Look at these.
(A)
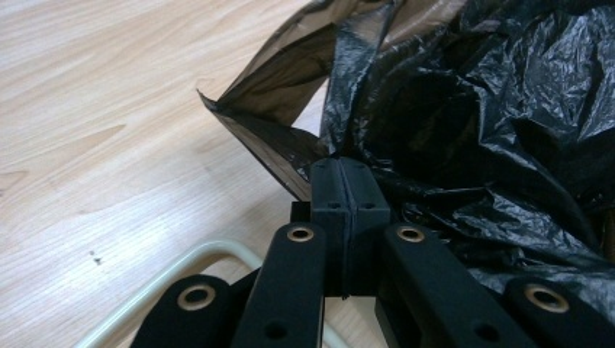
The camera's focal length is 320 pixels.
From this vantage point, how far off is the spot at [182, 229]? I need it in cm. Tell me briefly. Looks like 22.4 cm.
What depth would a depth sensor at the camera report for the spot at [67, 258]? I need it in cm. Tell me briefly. Approximately 20.6 cm.
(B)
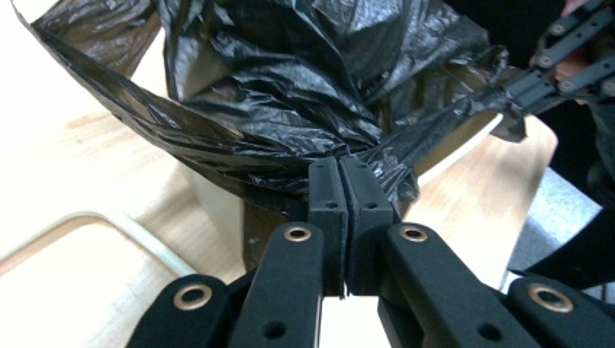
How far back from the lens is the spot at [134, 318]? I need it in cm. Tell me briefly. It's roughly 19.6 cm from the lens.
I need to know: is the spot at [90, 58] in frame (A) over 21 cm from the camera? yes
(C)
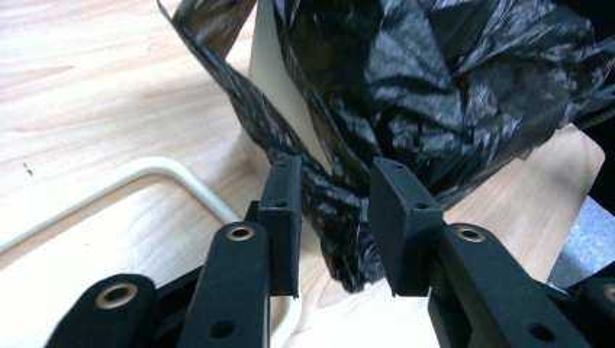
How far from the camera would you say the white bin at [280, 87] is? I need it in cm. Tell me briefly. About 17.9 cm from the camera.
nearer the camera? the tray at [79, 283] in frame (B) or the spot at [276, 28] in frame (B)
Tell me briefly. Looks like the spot at [276, 28] in frame (B).
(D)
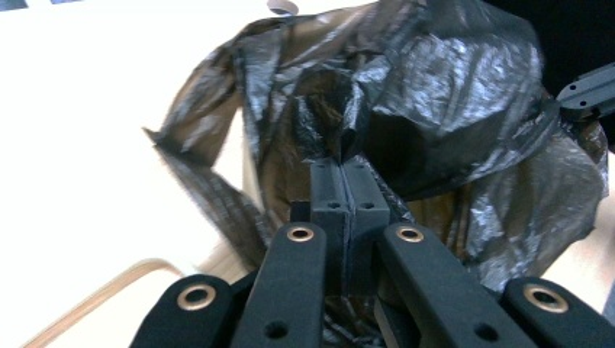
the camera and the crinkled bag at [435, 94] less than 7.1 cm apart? no
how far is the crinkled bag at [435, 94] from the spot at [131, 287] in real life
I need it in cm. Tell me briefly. It comes to 22.2 cm.
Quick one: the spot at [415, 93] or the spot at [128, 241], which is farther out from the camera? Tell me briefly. The spot at [128, 241] lies farther out.
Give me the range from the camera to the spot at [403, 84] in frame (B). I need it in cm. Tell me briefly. 18.5 cm from the camera.
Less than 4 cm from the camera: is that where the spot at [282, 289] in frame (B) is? no
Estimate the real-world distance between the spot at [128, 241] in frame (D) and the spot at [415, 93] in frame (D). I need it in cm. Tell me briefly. That's roughly 21.9 cm.
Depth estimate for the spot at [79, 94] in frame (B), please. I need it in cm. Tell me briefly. About 26.4 cm from the camera.
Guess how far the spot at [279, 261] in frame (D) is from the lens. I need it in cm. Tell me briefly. Somewhere near 6.4 cm.
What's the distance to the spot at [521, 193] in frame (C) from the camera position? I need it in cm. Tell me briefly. Estimated at 35.7 cm.
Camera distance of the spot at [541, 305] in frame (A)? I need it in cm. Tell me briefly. 5.6 cm or so.
